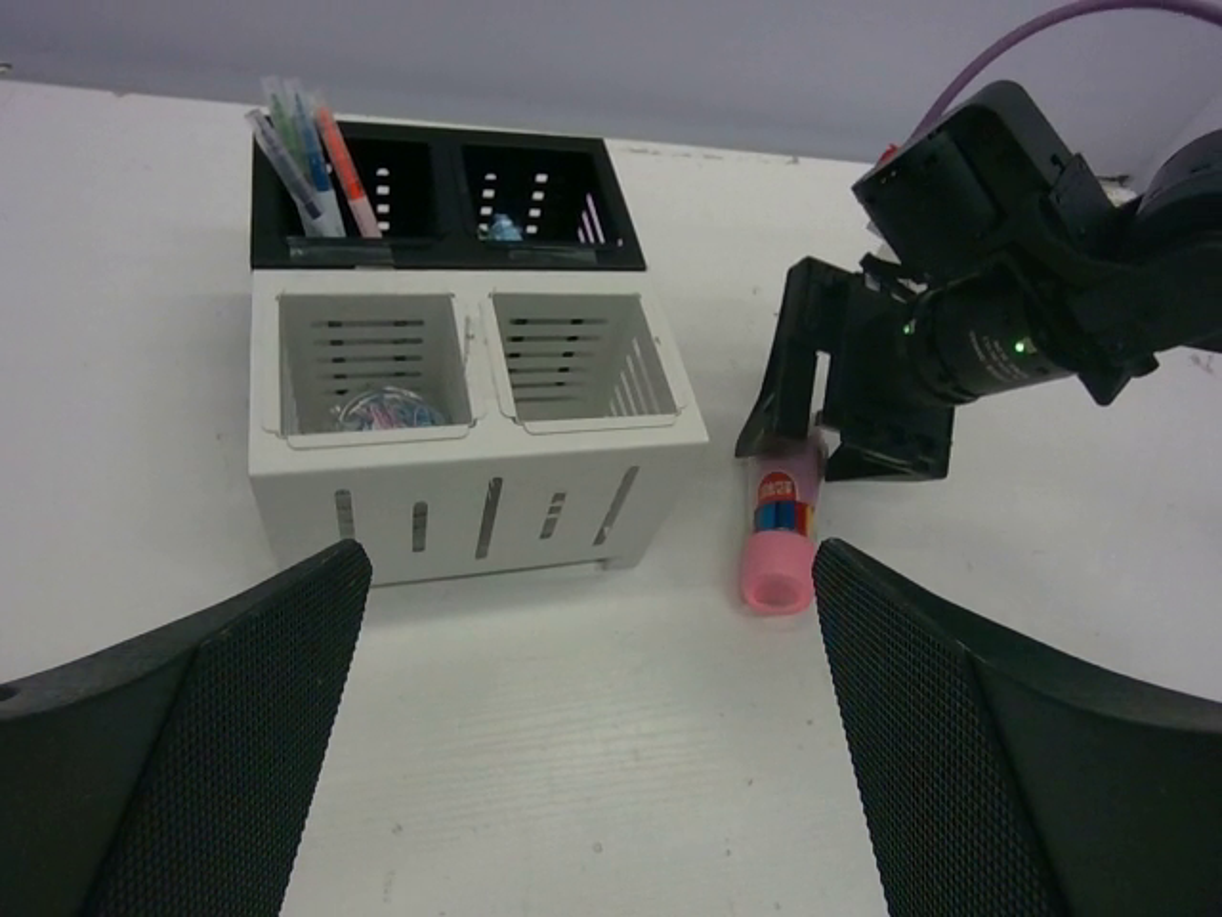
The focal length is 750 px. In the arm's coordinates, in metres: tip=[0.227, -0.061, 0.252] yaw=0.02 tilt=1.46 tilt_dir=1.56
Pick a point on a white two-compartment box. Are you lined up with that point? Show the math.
White two-compartment box: pixel (562, 457)
Going straight down, the gripper lands at: (481, 814)
Gap right in the picture ~ 0.012 m
Gap up in the picture ~ 0.117 m
Picture right, in the arm's axes = (cos(yaw), sin(yaw)) = (cos(0.02), sin(0.02)) = (1.000, 0.020)
Picture up, in the arm's axes = (-sin(yaw), cos(yaw)) = (-0.020, 1.000)
Move = gap right * picture right + gap up * picture up = 0.012 * (1.000, 0.020) + 0.117 * (-0.020, 1.000) = (0.010, 0.117) m
Target = tip + move = (0.227, -0.061) + (0.010, 0.117) = (0.237, 0.056) m
Length of the move = sqrt(0.010**2 + 0.117**2) = 0.117 m
Lined up (within 0.02 m)? 0.117 >= 0.02, so no
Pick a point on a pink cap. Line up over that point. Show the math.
Pink cap: pixel (778, 558)
Going straight down, the gripper lands at: (481, 814)
Gap right in the picture ~ 0.147 m
Gap up in the picture ~ 0.129 m
Picture right, in the arm's axes = (cos(yaw), sin(yaw)) = (cos(0.02), sin(0.02)) = (1.000, 0.020)
Picture up, in the arm's axes = (-sin(yaw), cos(yaw)) = (-0.020, 1.000)
Move = gap right * picture right + gap up * picture up = 0.147 * (1.000, 0.020) + 0.129 * (-0.020, 1.000) = (0.144, 0.132) m
Target = tip + move = (0.227, -0.061) + (0.144, 0.132) = (0.371, 0.071) m
Length of the move = sqrt(0.144**2 + 0.132**2) = 0.195 m
Lined up before moving (within 0.02 m)? 0.195 >= 0.02, so no
